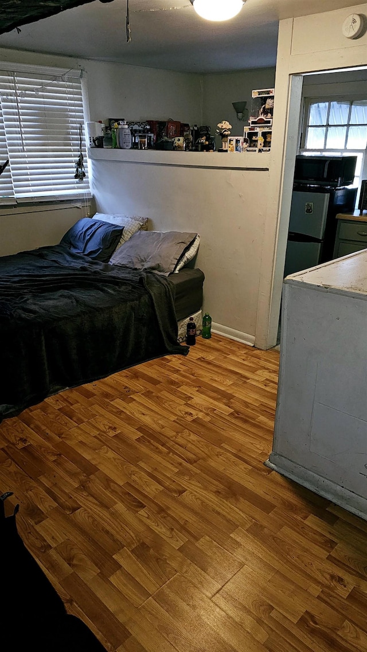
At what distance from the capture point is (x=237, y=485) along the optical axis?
204 cm

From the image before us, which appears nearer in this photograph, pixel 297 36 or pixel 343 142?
pixel 297 36

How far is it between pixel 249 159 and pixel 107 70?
2.10 metres

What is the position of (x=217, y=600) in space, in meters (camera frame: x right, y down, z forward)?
(0.12, 0.96, 1.51)

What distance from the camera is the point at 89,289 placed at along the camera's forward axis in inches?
126

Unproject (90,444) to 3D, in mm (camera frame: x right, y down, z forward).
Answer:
(-505, 643, 2330)

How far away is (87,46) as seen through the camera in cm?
354

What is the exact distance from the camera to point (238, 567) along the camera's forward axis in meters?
1.63

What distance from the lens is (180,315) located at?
3.52 meters

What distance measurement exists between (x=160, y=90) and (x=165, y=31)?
181cm

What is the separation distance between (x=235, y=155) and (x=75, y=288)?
1555 millimetres

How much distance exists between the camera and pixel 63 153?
13.8 ft

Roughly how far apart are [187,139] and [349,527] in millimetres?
3825

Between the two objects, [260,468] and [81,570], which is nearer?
[81,570]

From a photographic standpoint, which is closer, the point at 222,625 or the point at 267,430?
the point at 222,625

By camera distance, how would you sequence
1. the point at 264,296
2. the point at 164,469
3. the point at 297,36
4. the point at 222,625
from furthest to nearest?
the point at 264,296 → the point at 297,36 → the point at 164,469 → the point at 222,625

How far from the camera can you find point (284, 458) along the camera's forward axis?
2100mm

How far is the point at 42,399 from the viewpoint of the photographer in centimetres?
275

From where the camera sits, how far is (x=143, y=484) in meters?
2.05

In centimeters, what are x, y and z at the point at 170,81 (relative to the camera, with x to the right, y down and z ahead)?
(-15, -275, 484)

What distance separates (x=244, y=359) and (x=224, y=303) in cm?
59

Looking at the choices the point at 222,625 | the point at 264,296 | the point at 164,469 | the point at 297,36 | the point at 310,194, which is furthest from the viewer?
the point at 310,194

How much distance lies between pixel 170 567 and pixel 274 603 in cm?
39
